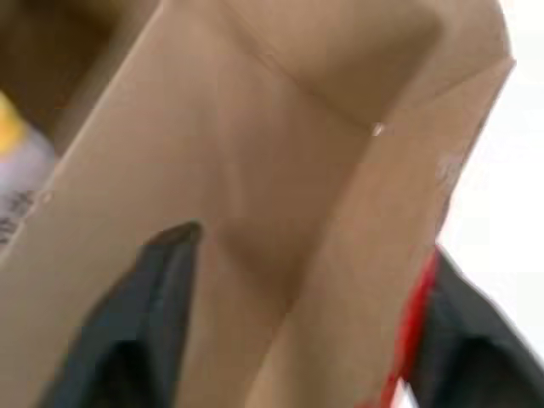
3D dist the spot at pixel (473,297) to the spot at pixel (147,286)	0.068 m
the spot at pixel (151,296) to the spot at pixel (161,284) dist	0.004 m
the spot at pixel (423,324) depth	0.067 m
